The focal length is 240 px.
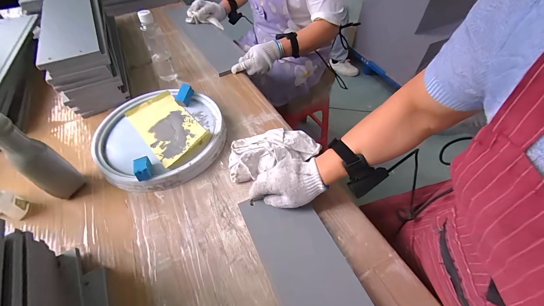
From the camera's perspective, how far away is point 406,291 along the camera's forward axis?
38.0 cm

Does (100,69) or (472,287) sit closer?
(472,287)

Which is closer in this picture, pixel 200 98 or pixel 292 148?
pixel 292 148

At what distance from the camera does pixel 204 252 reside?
1.408 ft

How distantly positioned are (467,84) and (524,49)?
0.288ft

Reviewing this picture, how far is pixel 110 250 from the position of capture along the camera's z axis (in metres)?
0.438

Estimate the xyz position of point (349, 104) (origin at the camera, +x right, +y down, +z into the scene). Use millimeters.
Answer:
(643, -399, 1997)

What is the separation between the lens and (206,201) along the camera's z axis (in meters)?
0.493

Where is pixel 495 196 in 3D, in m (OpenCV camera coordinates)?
(0.174, 0.034, 0.189)

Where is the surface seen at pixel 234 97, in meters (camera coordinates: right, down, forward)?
(-0.109, -0.163, 0.712)

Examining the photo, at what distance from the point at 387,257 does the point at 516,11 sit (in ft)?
1.222

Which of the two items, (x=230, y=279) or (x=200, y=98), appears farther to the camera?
(x=200, y=98)

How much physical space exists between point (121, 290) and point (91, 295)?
4.2 cm

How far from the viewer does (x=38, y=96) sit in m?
0.884

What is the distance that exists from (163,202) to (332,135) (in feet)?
5.551

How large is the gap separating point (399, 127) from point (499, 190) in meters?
0.195

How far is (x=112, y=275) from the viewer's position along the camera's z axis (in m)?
0.414

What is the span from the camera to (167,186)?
0.509 metres

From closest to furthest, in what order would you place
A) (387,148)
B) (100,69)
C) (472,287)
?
(472,287) < (387,148) < (100,69)

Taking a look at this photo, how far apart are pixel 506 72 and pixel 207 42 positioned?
1156mm

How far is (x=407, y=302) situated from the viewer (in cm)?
37.0

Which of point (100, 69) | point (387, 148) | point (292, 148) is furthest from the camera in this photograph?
point (100, 69)

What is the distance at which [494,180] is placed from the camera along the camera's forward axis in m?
0.188
